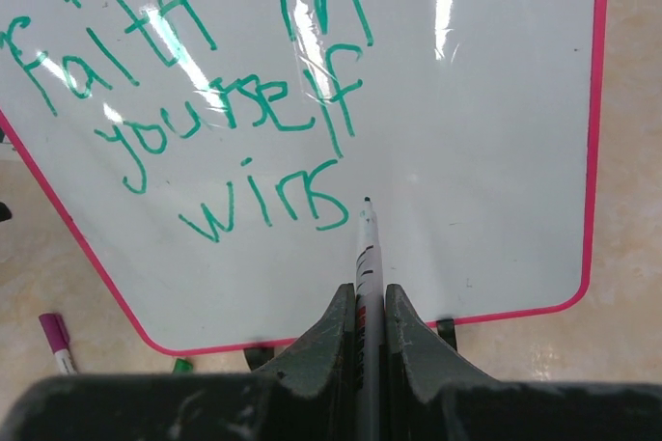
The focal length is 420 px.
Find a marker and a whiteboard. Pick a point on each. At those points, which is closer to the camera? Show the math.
Marker: pixel (52, 322), depth ≈ 38.5 cm
Whiteboard: pixel (210, 121), depth ≈ 24.4 cm
Comparison: 24.4 < 38.5
Closer to the camera: whiteboard
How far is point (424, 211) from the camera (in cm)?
26.9
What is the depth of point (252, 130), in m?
0.25
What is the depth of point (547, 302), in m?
0.30
